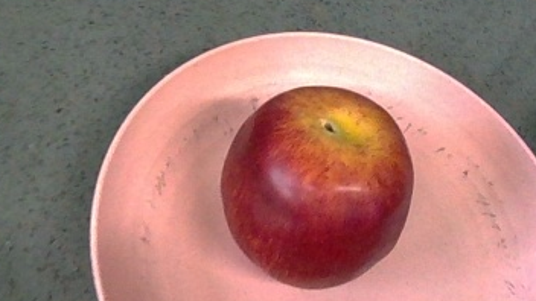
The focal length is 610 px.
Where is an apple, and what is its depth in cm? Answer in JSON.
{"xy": [319, 174], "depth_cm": 22.5}
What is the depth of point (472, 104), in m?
0.32
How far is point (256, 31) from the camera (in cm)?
34.6
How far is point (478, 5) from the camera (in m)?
0.40
